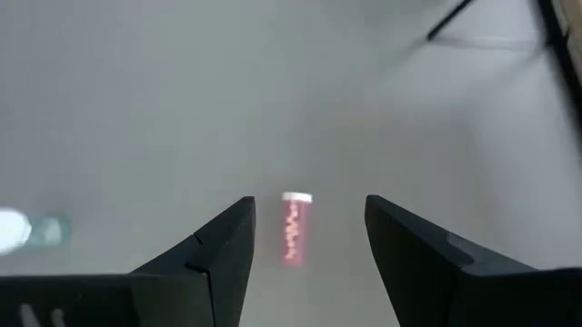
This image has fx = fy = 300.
Question: Determine how far the end effector tips are from the pink bottle at (295,226).
(a) 16 inches (b) 7 inches (c) 4 inches (d) 10 inches
Answer: b

